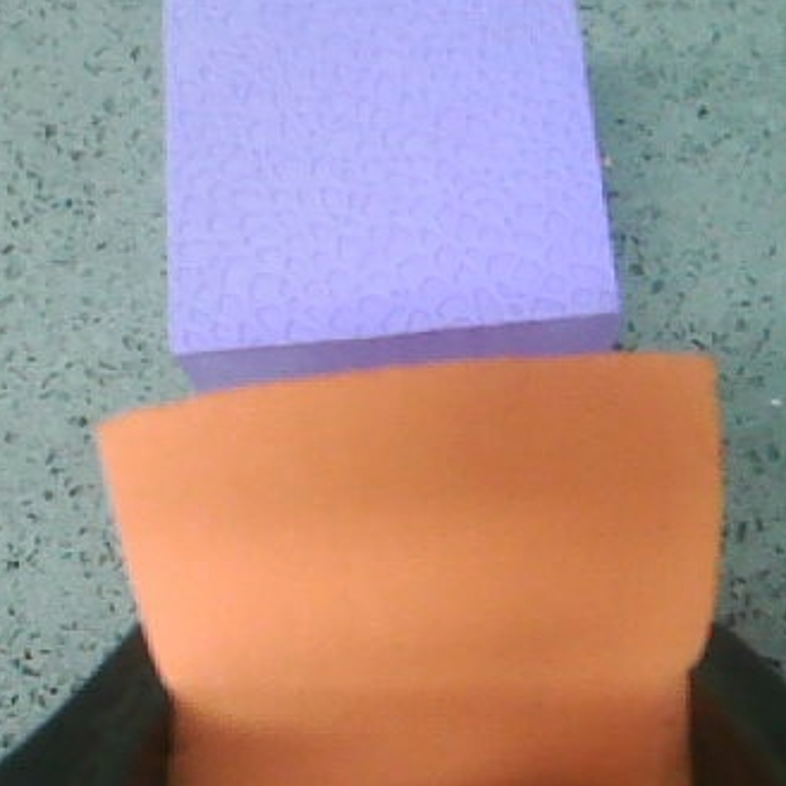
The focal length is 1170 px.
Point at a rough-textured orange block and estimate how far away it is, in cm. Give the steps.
Pixel: (424, 586)
Edges: (177, 705), (686, 705)
Size in pixels = 686 - 177 = 509 px
Real size ≈ 4.5 cm
Distance = focal length × real size / size in pixels = 1170 × 4.5 / 509 = 10.3 cm
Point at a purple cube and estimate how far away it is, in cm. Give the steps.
Pixel: (388, 173)
Edges: (169, 187), (595, 144)
Size in pixels = √((595 - 169)² + (187 - 144)²) = 428 px
Real size ≈ 5.9 cm
Distance = focal length × real size / size in pixels = 1170 × 5.9 / 428 = 16.1 cm
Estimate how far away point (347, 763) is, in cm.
10.1
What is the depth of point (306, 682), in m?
0.102
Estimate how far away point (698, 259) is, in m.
0.220
